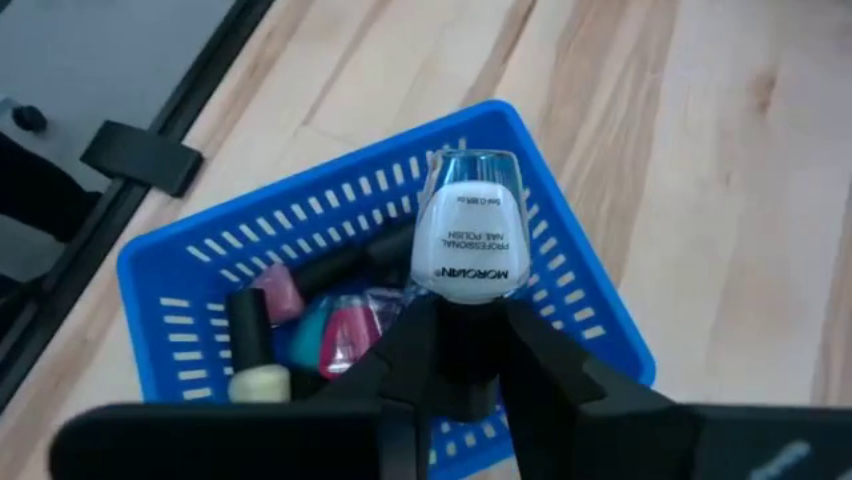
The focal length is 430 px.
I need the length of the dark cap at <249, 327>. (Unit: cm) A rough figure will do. 3 centimetres
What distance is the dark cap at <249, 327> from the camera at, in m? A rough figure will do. 0.17 metres
